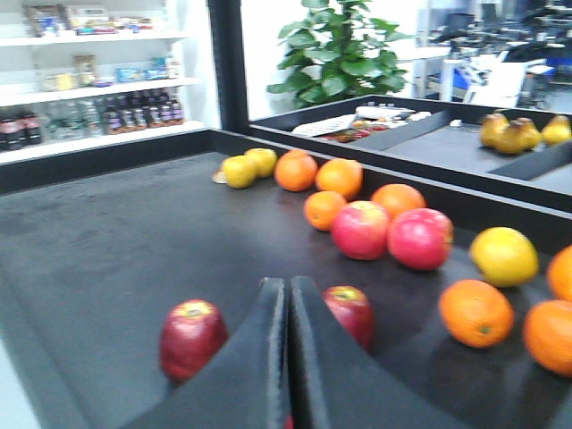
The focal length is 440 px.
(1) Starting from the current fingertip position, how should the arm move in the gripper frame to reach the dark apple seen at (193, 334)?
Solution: left 8.5 cm, down 20.6 cm, forward 25.6 cm
